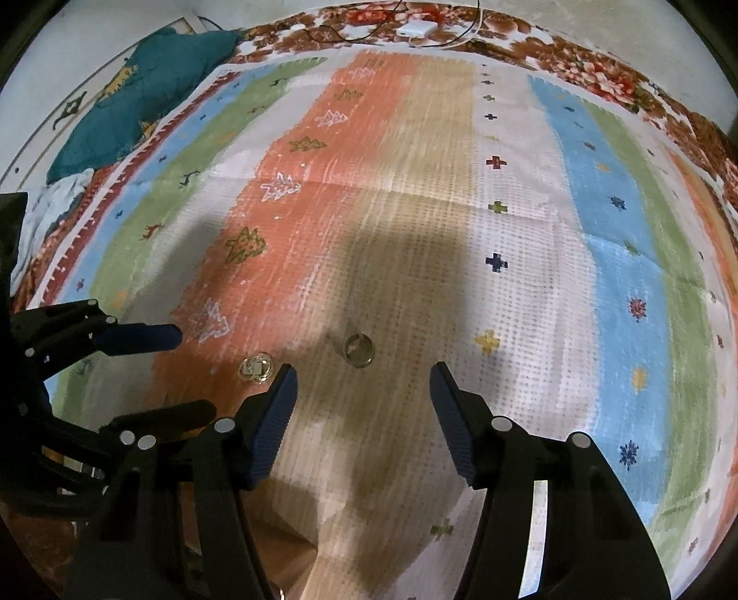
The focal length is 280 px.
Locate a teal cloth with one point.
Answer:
(152, 93)

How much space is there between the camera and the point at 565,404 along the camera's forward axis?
13.8 centimetres

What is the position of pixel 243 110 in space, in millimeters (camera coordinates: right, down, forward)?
(-195, -301, 337)

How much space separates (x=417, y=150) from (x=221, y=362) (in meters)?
0.252

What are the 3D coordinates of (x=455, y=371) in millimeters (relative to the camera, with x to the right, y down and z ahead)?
(52, 41, 160)

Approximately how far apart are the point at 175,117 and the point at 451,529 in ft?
2.428

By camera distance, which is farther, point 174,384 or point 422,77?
point 422,77

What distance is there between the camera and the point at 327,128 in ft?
0.914

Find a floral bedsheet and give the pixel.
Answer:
(599, 69)

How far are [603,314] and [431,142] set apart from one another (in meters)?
0.225

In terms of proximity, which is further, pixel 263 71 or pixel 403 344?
pixel 263 71

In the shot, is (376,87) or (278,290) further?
(376,87)

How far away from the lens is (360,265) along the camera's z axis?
0.642 ft

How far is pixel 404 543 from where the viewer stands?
0.375 feet

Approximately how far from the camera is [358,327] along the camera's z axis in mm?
177

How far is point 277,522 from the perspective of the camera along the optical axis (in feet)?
0.421

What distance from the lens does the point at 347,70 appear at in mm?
354

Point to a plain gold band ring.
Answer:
(359, 350)

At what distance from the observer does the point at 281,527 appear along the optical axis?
0.127m

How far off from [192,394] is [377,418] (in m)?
0.129

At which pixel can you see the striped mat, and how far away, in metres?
(415,207), 0.214 metres
